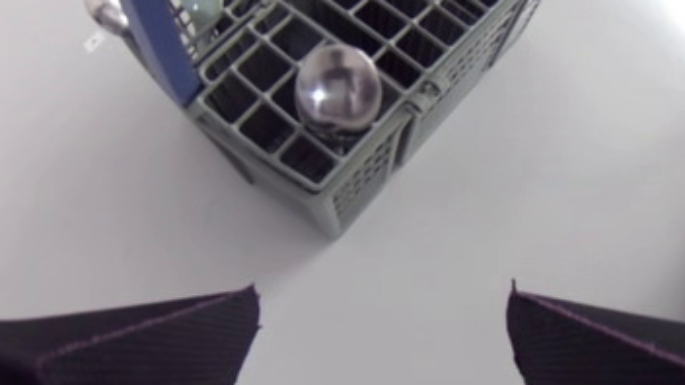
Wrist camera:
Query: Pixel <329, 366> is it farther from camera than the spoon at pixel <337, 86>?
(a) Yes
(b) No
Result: a
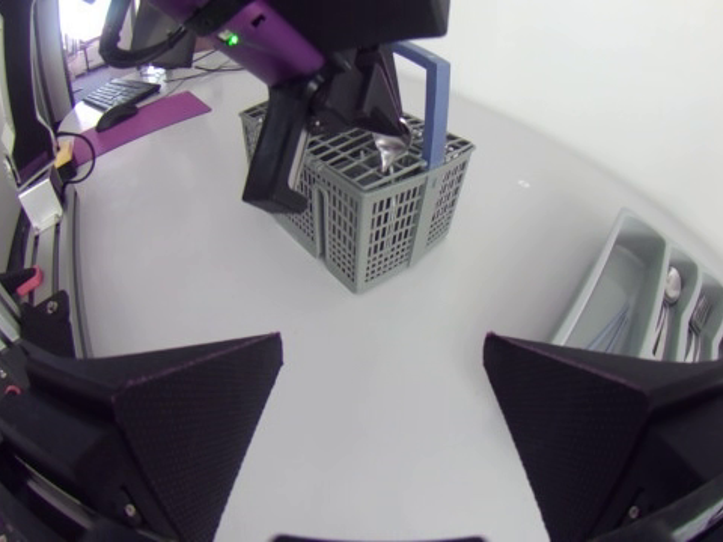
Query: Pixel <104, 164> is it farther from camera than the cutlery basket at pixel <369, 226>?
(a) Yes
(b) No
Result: a
